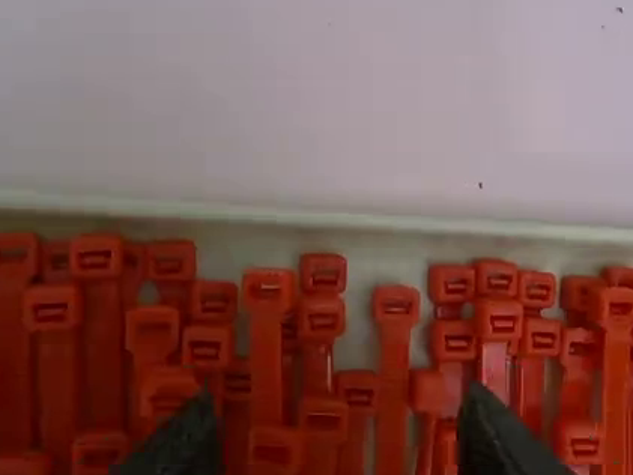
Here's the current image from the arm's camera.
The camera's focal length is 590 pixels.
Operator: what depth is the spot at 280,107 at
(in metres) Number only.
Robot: 0.130
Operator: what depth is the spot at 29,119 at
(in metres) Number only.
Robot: 0.121
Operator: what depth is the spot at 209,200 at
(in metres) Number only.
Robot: 0.123
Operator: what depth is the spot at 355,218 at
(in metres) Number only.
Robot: 0.123
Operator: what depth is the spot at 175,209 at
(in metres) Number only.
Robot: 0.116
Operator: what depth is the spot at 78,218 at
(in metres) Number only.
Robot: 0.116
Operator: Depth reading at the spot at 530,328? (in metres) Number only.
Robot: 0.124
